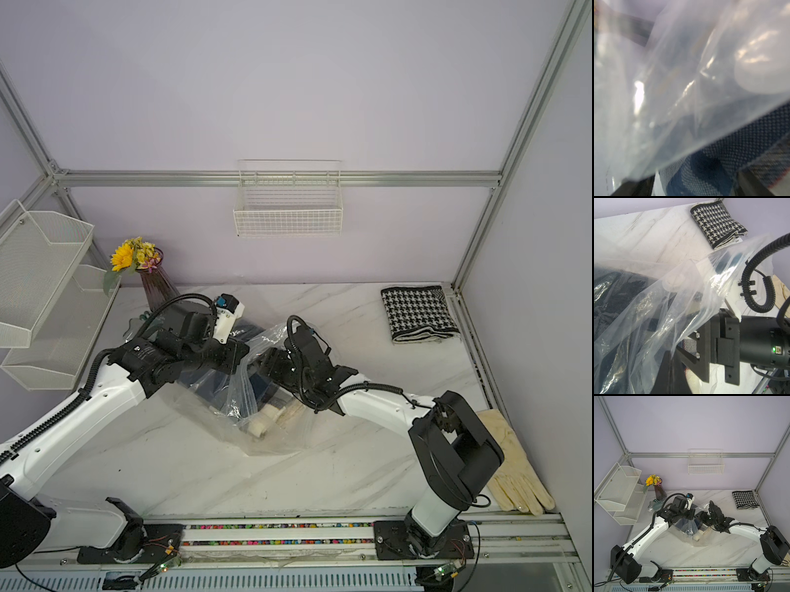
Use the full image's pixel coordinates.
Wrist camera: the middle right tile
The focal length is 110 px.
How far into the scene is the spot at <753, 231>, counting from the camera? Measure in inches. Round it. 26in.
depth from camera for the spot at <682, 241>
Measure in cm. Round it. 44cm.
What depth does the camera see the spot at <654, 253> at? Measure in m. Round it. 0.37m.
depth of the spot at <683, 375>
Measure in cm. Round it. 7cm.
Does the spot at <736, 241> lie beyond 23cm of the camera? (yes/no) Yes.
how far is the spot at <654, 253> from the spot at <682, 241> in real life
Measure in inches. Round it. 5in.
